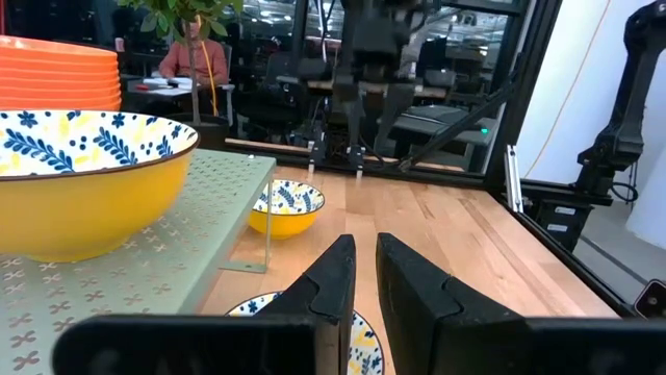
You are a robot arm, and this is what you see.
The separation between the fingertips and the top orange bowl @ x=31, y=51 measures 11.0 inches.
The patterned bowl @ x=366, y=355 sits 9.7 inches from the camera.
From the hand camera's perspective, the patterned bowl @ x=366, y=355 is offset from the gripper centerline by 5.6 inches down.
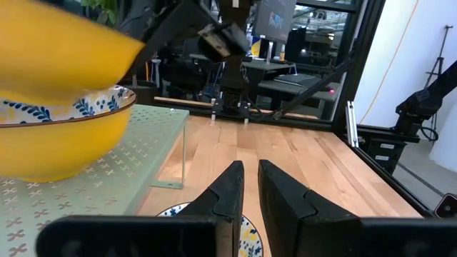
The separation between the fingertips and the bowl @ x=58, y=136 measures 4.7 inches.
